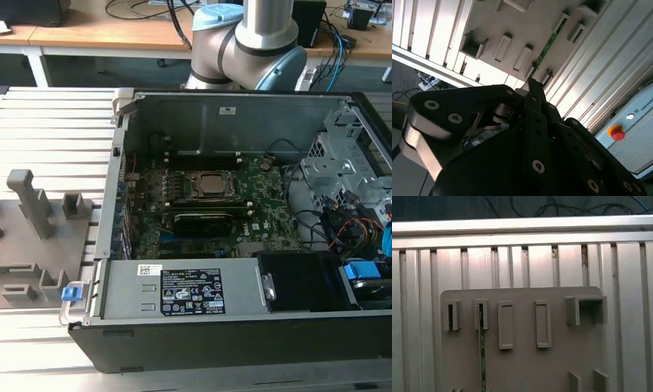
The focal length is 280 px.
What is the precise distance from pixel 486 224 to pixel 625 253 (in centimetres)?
18.9

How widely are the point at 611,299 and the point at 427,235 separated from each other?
25.8cm

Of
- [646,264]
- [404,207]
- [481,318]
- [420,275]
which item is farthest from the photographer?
[404,207]

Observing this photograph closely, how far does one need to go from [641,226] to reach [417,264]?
304 millimetres

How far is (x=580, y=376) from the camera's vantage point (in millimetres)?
358

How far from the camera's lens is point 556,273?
1.226 feet

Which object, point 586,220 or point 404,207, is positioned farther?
point 404,207

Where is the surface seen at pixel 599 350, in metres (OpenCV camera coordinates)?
(0.098, 0.073, 0.363)

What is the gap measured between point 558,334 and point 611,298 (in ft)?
0.29

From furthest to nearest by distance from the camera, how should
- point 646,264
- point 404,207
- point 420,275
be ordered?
1. point 404,207
2. point 646,264
3. point 420,275

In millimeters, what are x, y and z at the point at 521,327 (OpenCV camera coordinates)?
(-2, 43, 354)

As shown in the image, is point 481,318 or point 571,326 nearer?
point 481,318

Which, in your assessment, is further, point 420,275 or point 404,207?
point 404,207

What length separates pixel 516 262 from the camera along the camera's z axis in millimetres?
367

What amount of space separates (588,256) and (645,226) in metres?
0.09

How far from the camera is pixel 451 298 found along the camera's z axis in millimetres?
348

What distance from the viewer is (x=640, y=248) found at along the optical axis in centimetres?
38.8

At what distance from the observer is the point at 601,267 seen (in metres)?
0.38

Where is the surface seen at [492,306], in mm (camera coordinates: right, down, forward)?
(-38, 16, 350)

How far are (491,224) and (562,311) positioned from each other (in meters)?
0.14

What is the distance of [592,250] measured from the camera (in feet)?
1.24

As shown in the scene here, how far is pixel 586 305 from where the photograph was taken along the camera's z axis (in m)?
0.36

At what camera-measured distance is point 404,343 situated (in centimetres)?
34.9
